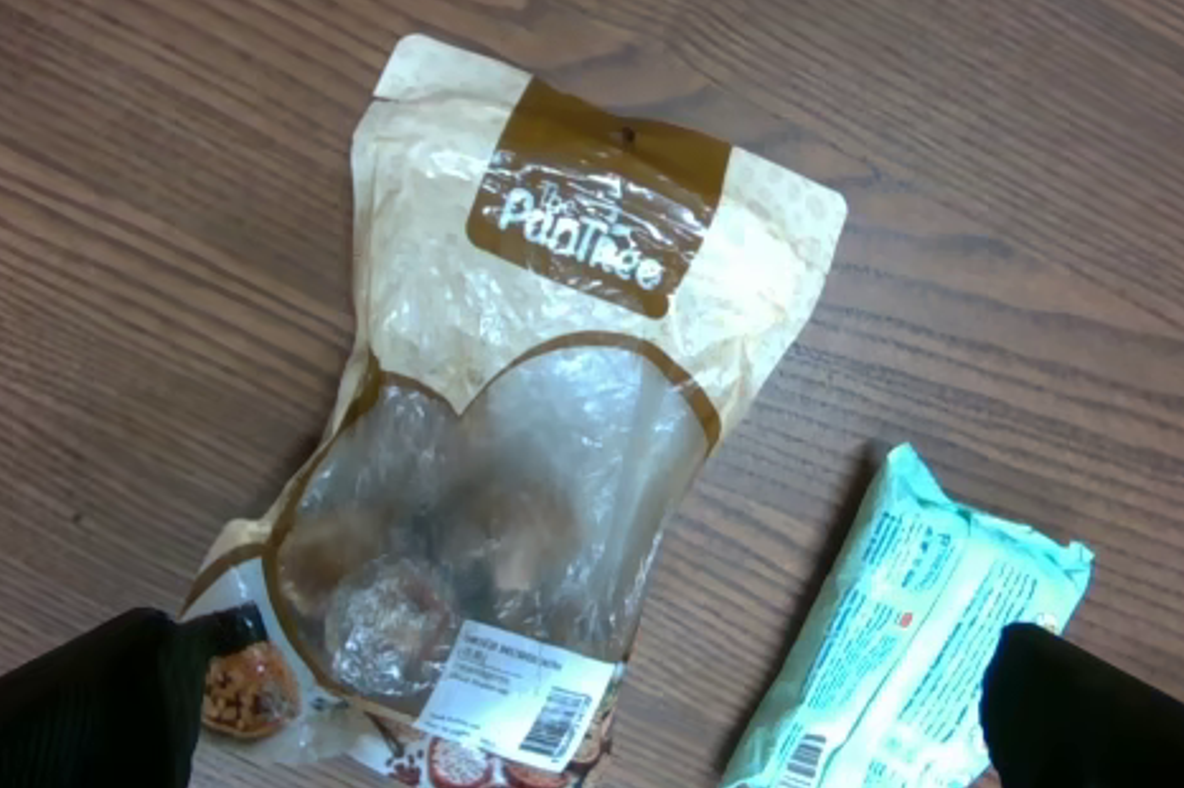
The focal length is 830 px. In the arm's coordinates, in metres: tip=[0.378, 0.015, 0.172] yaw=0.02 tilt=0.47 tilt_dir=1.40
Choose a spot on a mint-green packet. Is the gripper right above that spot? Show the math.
Mint-green packet: pixel (862, 751)
Spot straight below the gripper: (534, 485)
Gap right in the image ~ 0.105 m
Gap up in the image ~ -0.087 m
Image right, in the arm's axes = (cos(yaw), sin(yaw)) = (cos(0.02), sin(0.02)) = (1.000, 0.020)
Image up, in the arm's axes = (-sin(yaw), cos(yaw)) = (-0.020, 1.000)
Move = gap right * image right + gap up * image up = 0.105 * (1.000, 0.020) + (-0.087) * (-0.020, 1.000) = (0.107, -0.085) m
Target = tip + move = (0.378, 0.015) + (0.107, -0.085) = (0.485, -0.070) m
Length of the move = sqrt(0.107**2 + (-0.085)**2) = 0.137 m
Lined up (within 0.02 m)? 0.137 >= 0.02, so no
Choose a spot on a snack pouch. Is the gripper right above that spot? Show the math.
Snack pouch: pixel (595, 252)
Spot straight below the gripper: (534, 485)
Gap right in the image ~ 0.018 m
Gap up in the image ~ 0.070 m
Image right, in the arm's axes = (cos(yaw), sin(yaw)) = (cos(0.02), sin(0.02)) = (1.000, 0.020)
Image up, in the arm's axes = (-sin(yaw), cos(yaw)) = (-0.020, 1.000)
Move = gap right * image right + gap up * image up = 0.018 * (1.000, 0.020) + 0.070 * (-0.020, 1.000) = (0.017, 0.070) m
Target = tip + move = (0.378, 0.015) + (0.017, 0.070) = (0.395, 0.085) m
Length of the move = sqrt(0.017**2 + 0.070**2) = 0.072 m
Lined up (within 0.02 m)? 0.072 >= 0.02, so no
